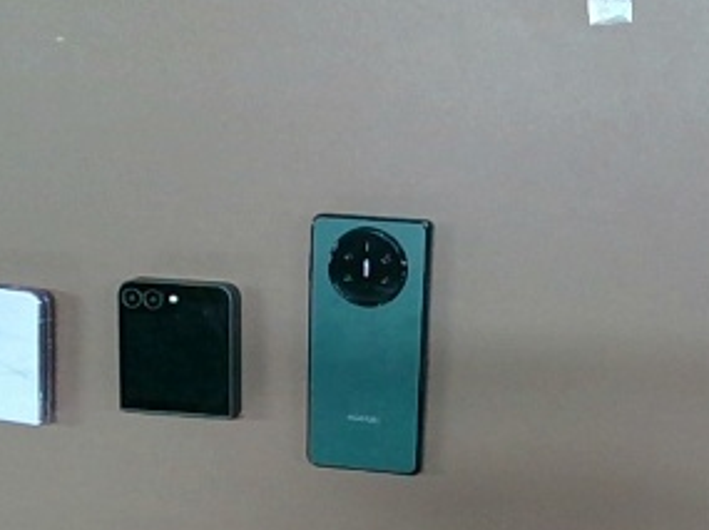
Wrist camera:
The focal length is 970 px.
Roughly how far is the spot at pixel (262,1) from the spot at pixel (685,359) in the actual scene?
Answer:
Measured in 3D, the distance from the spot at pixel (262,1) to the spot at pixel (685,359) is 32.4 cm.
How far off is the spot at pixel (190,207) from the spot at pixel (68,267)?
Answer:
The straight-line distance between the spot at pixel (68,267) and the spot at pixel (190,207) is 8.9 cm.
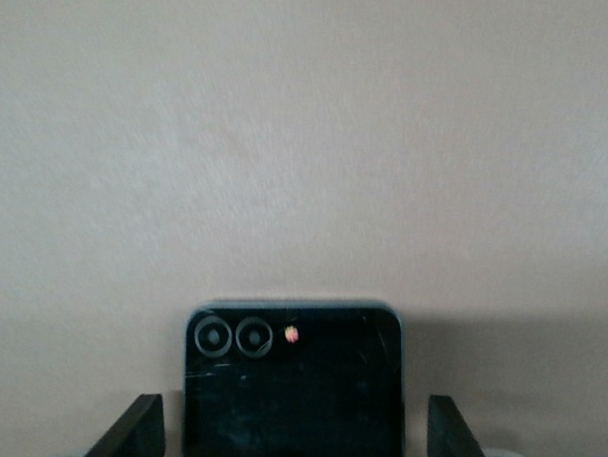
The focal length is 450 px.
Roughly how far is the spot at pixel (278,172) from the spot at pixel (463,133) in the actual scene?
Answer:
Measured in 3D, the distance from the spot at pixel (278,172) to the spot at pixel (463,133) is 7.0 cm.
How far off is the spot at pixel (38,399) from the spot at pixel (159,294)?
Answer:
The straight-line distance between the spot at pixel (159,294) and the spot at pixel (38,399) is 5.8 cm.
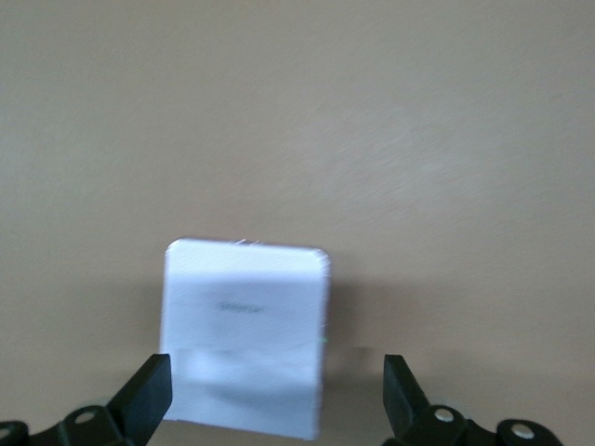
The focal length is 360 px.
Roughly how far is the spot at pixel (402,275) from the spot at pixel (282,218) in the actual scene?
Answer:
Measured in 3D, the distance from the spot at pixel (402,275) to the spot at pixel (282,218) is 6.3 cm.
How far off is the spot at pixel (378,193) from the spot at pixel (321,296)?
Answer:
The straight-line distance between the spot at pixel (321,296) and the spot at pixel (378,193) is 5.5 cm.
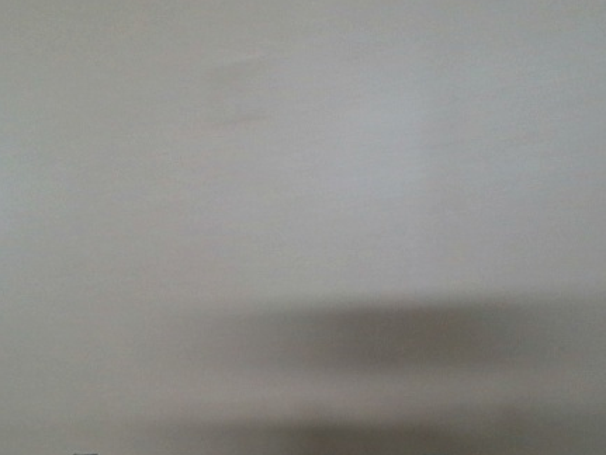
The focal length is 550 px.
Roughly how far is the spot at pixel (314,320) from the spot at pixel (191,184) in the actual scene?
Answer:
Measured in 3D, the distance from the spot at pixel (314,320) to the spot at pixel (191,184) is 9.1 cm.
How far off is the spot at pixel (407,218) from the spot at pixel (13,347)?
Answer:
The straight-line distance between the spot at pixel (13,347) and the spot at pixel (407,218) is 22.2 cm.
